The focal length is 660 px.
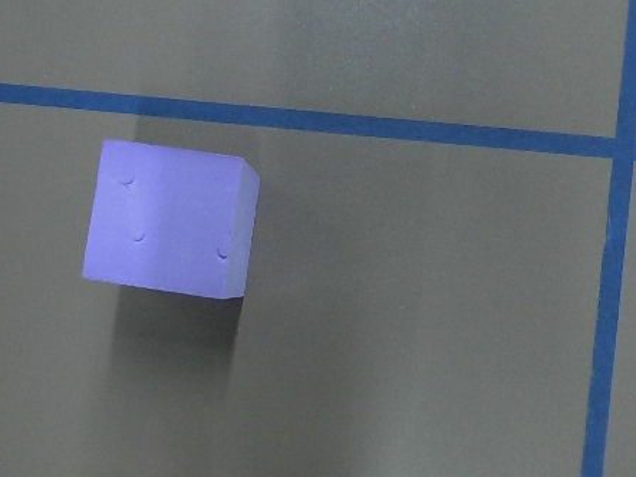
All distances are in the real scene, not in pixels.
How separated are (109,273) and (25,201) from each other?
0.099 metres

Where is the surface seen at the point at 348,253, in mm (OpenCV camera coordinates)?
(15, 8, 334)

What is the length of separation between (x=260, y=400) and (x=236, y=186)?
0.385 feet

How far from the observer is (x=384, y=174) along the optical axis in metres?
0.336

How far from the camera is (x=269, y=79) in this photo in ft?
1.119

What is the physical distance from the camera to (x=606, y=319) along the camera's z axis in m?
0.328

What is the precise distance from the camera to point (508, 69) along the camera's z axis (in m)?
0.337

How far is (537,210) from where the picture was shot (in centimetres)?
33.2

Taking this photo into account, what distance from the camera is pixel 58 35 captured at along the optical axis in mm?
346

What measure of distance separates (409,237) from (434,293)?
0.030m

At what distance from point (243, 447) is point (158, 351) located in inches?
2.55

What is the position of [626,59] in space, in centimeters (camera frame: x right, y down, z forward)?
(15.2, -8.8, 33.5)

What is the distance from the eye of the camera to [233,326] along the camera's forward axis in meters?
0.334

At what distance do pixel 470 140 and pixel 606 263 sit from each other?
0.293 feet

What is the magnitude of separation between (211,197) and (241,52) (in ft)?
0.339

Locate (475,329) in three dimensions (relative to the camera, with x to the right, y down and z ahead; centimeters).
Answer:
(7.8, 4.5, 33.0)

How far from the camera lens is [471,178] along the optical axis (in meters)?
0.334

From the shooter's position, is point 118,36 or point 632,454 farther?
point 118,36

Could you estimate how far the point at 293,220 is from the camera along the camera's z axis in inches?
13.23
